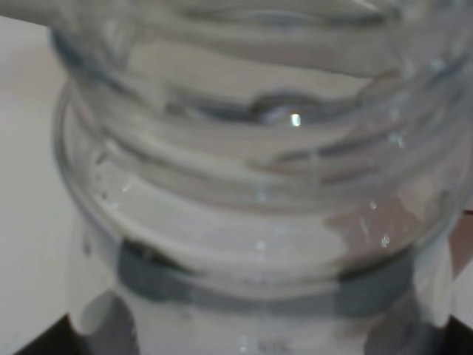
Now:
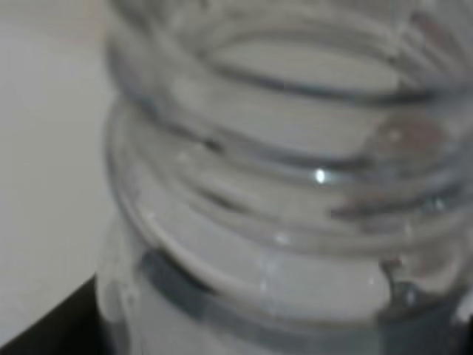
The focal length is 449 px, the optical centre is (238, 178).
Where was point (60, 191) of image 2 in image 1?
[60, 253]
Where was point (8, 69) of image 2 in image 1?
[10, 138]
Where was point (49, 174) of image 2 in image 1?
[50, 238]
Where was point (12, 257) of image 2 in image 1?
[19, 318]
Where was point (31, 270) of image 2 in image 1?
[36, 329]
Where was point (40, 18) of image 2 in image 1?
[38, 88]
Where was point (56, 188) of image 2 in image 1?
[56, 251]
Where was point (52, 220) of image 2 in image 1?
[53, 281]
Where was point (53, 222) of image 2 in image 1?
[54, 284]
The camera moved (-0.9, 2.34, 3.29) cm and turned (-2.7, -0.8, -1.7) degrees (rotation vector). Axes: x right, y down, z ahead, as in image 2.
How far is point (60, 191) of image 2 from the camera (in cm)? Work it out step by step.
In image 1: (60, 253)
Lens distortion: small
With the camera's turn undone = (60, 253) rotated by (2.7, 0.8, 1.7) degrees = (67, 226)
Shift in y = 226 - 191 = 35 px
Pixels from centre = 226 - 178 = 48 px
Depth = (focal length · move down - pixels from centre · move ahead) / shift = (449 · 2.34 - 48 · 3.29) / 35 = (1050.66 - 157.92) / 35 = 892.74 / 35 = 25.5 cm
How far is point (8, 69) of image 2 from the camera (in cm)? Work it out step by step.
In image 1: (10, 138)
Lens distortion: small
With the camera's turn undone = (10, 138) rotated by (2.7, 0.8, 1.7) degrees = (18, 110)
Shift in y = 110 - 69 = 41 px
Pixels from centre = 110 - 178 = -68 px
Depth = (focal length · move down - pixels from centre · move ahead) / shift = (449 · 2.34 - (-68) · 3.29) / 41 = (1050.66 - (-223.72)) / 41 = 1274.38 / 41 = 31.1 cm
